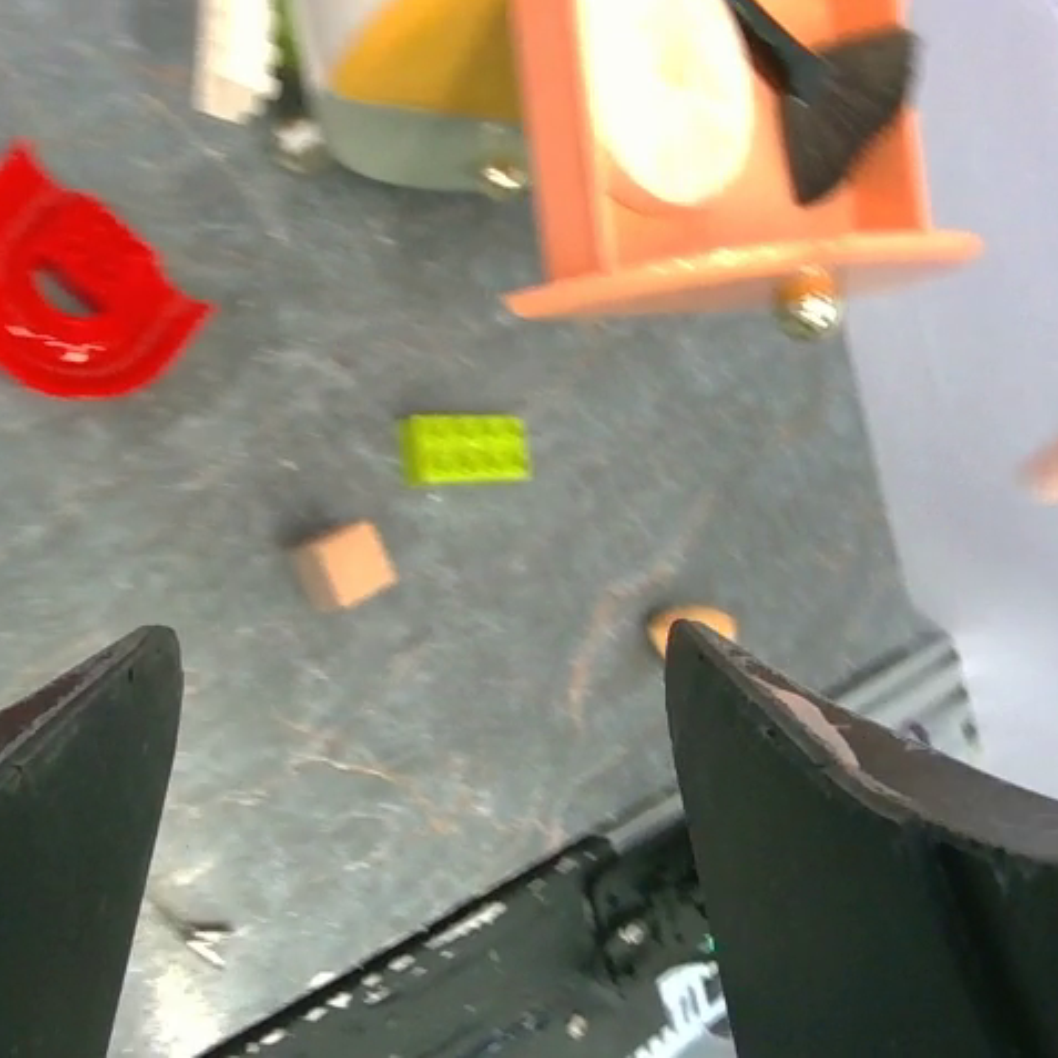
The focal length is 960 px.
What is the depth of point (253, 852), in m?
0.407
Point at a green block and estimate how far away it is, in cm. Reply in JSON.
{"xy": [466, 449], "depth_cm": 46.9}
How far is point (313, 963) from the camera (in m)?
0.416
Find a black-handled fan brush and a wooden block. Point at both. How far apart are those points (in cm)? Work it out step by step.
Black-handled fan brush: pixel (843, 83), depth ~ 37.5 cm
Wooden block: pixel (342, 560), depth ~ 41.2 cm
Difference in the image plane ~ 27.6 cm
Depth difference = 41.2 - 37.5 = 3.7 cm
Straight-line distance = sqrt(difference in the image plane**2 + depth difference**2) = sqrt(27.6**2 + 3.7**2) = 27.8 cm
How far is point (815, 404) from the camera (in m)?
0.667
